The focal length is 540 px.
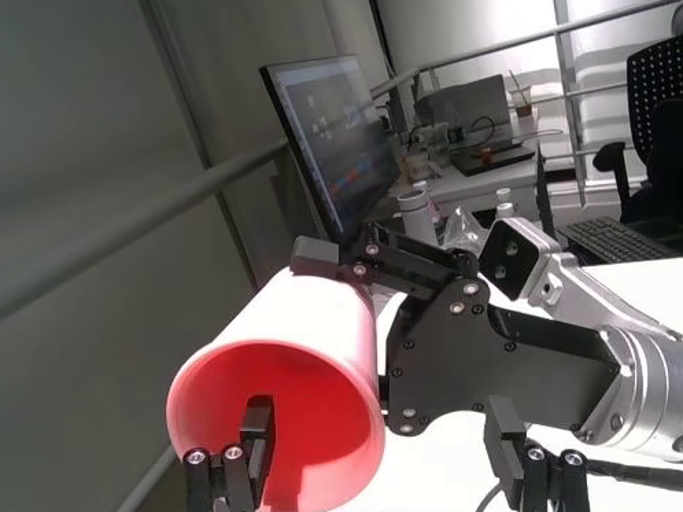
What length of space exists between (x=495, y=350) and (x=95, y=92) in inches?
42.62

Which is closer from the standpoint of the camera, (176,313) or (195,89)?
(176,313)

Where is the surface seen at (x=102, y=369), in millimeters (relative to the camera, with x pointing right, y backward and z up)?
(-432, -972, -206)

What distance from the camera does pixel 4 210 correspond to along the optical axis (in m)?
0.856

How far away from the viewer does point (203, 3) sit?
4.908 feet

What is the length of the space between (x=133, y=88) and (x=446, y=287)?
1161 millimetres

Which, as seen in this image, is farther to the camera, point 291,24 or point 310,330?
point 291,24

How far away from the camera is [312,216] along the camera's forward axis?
1.537m

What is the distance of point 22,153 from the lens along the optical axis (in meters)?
0.901

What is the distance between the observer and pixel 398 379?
217 millimetres

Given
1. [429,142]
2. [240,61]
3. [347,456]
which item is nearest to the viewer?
[347,456]

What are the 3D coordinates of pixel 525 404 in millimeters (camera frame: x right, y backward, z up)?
(78, -223, -62)

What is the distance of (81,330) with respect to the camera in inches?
37.23

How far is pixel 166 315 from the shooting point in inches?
45.54

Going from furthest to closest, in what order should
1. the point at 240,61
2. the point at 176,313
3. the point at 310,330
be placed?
the point at 240,61, the point at 176,313, the point at 310,330

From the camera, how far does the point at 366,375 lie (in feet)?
0.511

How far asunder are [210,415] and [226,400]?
11 mm

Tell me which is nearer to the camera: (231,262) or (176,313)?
(176,313)

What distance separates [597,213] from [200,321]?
2.474m

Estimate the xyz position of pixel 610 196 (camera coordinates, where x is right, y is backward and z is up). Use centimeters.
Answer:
(154.4, -304.0, 33.7)

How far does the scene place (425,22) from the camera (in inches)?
120.37

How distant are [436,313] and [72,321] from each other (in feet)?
2.915

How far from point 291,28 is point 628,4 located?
1770mm
